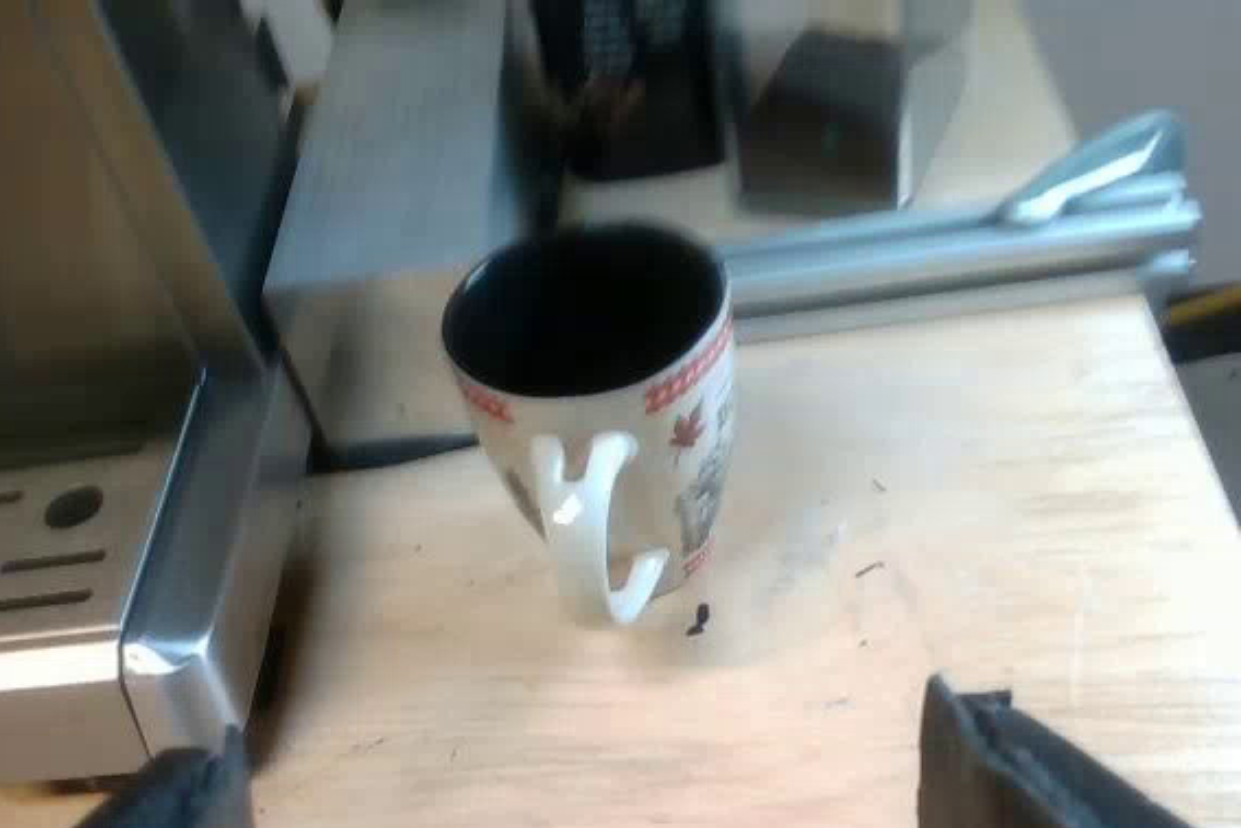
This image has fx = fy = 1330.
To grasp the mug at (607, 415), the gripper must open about 8 centimeters.
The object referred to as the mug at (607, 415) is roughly 12 centimeters long.
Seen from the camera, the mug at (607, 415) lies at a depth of 35 centimeters.
